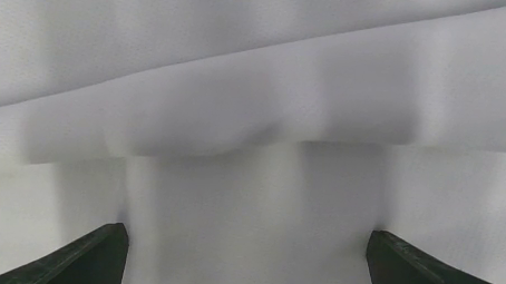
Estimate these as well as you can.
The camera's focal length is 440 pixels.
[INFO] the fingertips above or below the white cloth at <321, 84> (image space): below
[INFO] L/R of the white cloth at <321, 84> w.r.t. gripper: right
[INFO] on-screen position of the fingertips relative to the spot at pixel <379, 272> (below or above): above
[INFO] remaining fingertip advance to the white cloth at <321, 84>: 2.7 centimeters
